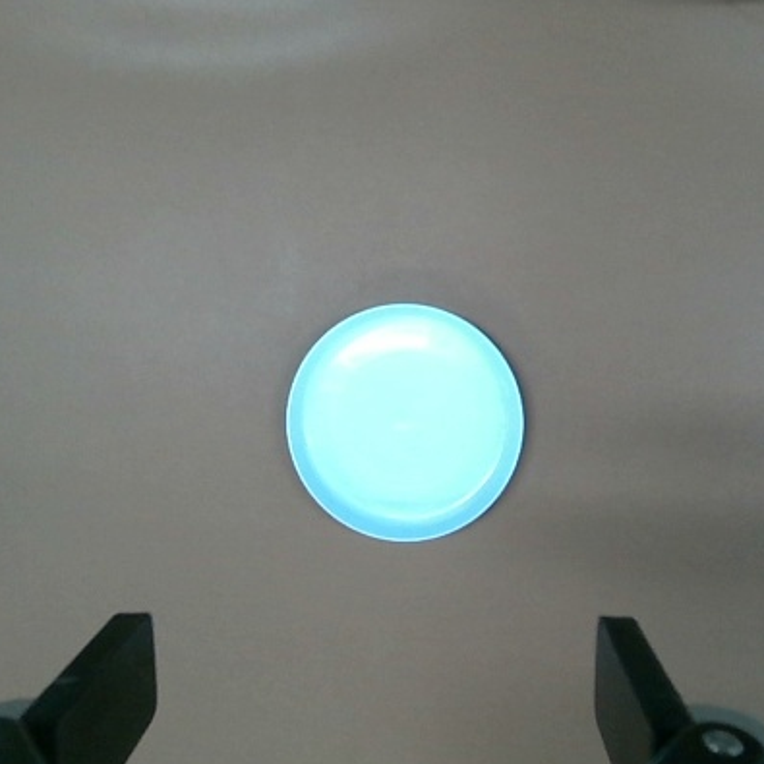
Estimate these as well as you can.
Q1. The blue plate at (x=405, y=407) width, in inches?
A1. 7.3 in

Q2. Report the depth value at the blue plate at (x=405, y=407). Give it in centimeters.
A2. 59.6 cm

